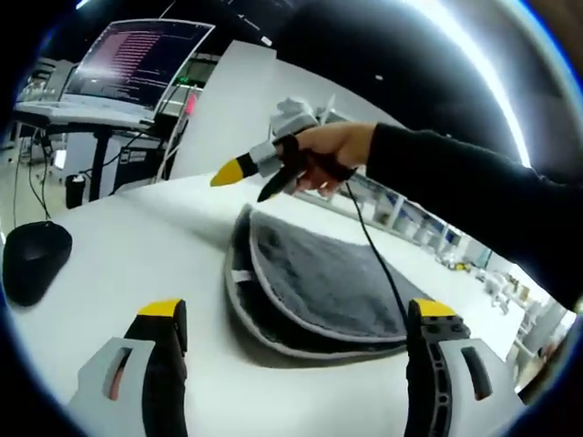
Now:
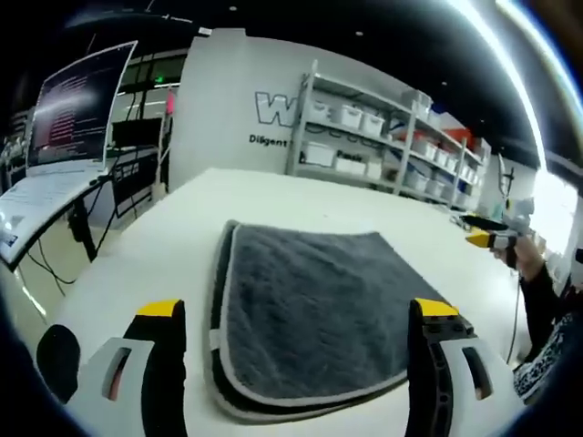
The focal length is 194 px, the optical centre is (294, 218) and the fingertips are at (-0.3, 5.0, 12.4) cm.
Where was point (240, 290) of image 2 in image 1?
[261, 250]
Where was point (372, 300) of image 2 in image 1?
[373, 284]
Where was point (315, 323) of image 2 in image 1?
[325, 285]
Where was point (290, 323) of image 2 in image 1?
[306, 279]
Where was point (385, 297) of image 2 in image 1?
[384, 286]
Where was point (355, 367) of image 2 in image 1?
[366, 321]
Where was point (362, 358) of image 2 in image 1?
[370, 317]
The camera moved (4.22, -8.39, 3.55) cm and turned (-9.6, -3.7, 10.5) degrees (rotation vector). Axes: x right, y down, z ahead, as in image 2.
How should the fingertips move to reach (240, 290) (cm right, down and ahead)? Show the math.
Same point in image 1: (261, 250)
Lens distortion: too large to triangulate
Depth ≈ 21.9 cm
Right of the camera ≈ -6.6 cm
Down from the camera ≈ 8.9 cm
Offset = (right, down, depth) - fingertips = (-6.6, 8.9, 21.9) - (-0.3, 5.0, 12.4) = (-6.3, 3.9, 9.5) cm
Between the fingers? no
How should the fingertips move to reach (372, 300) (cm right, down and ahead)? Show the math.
Same point in image 1: (373, 284)
Lens distortion: too large to triangulate
Depth ≈ 24.0 cm
Right of the camera ≈ 10.9 cm
Down from the camera ≈ 11.7 cm
Offset = (right, down, depth) - fingertips = (10.9, 11.7, 24.0) - (-0.3, 5.0, 12.4) = (11.2, 6.7, 11.6) cm
Between the fingers? no
